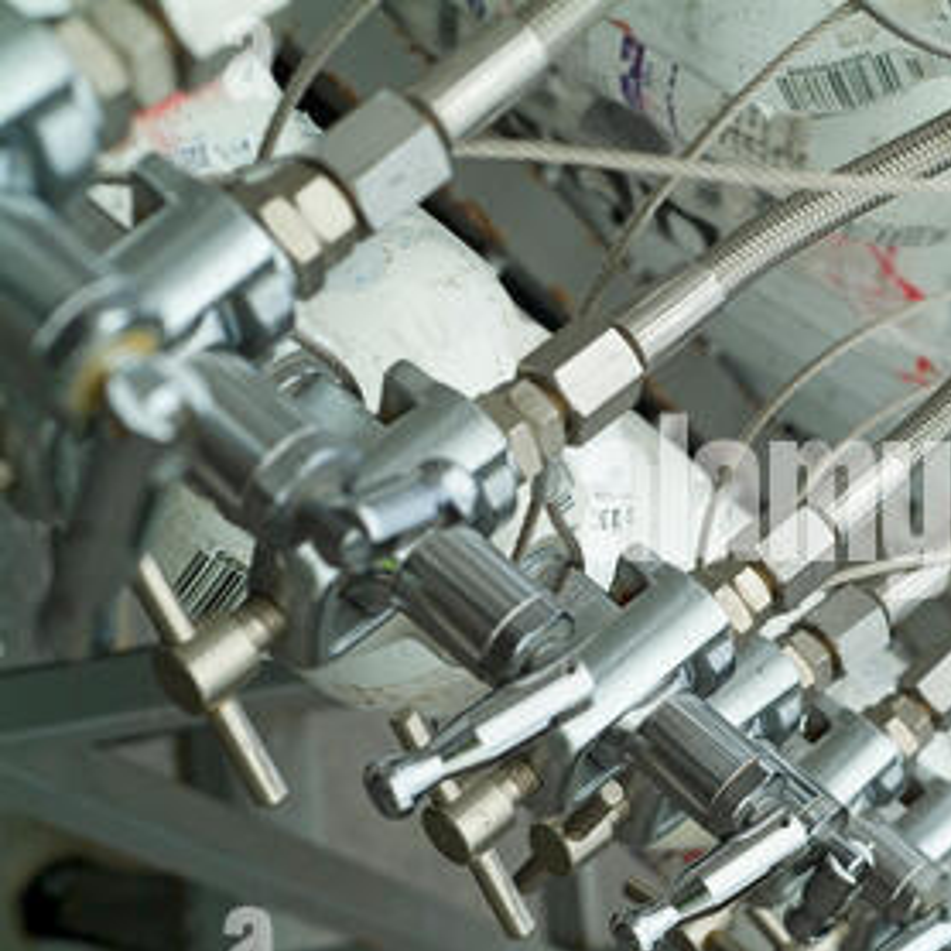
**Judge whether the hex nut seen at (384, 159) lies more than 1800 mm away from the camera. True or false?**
false

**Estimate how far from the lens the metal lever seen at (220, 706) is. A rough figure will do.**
approximately 919 mm

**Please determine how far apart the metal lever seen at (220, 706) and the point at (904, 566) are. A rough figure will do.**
approximately 254 mm

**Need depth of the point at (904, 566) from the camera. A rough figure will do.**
approximately 1083 mm

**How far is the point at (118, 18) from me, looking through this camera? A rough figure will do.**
approximately 827 mm

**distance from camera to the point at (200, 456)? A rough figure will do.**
approximately 860 mm

